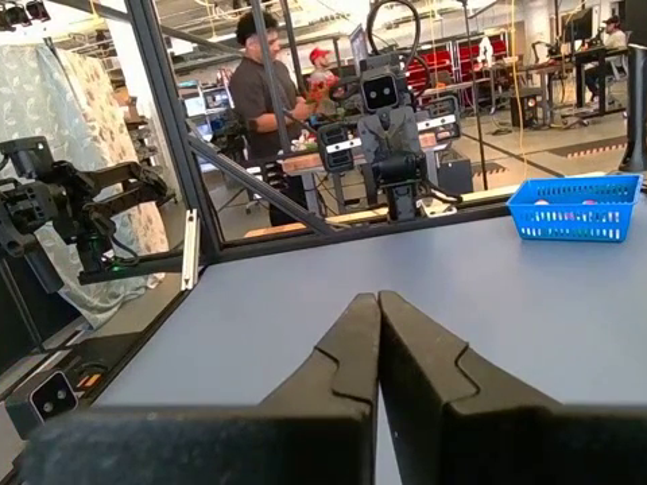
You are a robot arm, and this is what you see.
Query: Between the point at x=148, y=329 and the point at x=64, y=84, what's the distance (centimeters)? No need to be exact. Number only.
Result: 300
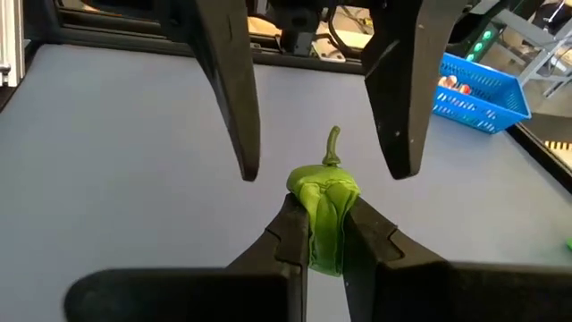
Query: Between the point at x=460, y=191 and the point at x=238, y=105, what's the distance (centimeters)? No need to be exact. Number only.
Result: 38
